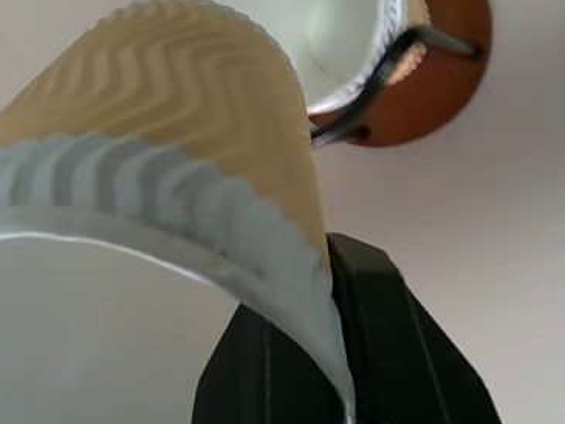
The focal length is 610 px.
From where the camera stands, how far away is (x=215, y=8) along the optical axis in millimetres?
123

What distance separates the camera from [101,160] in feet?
0.205

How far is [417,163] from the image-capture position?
31.0cm

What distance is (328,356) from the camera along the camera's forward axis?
6.5cm

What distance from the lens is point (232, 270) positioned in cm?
6.1

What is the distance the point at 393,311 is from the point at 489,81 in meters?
0.246

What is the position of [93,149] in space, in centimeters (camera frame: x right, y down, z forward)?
(-2.0, -0.7, 6.4)

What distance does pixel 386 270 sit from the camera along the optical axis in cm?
7.6

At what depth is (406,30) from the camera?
0.186 metres

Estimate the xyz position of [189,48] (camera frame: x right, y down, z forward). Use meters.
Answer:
(-0.015, -0.026, 0.097)

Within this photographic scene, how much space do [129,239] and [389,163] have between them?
10.55 inches

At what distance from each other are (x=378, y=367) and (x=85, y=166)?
37 millimetres

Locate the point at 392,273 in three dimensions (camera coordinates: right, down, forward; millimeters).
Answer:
(13, 8, 76)

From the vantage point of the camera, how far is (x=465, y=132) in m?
0.299

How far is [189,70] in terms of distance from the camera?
3.49 inches
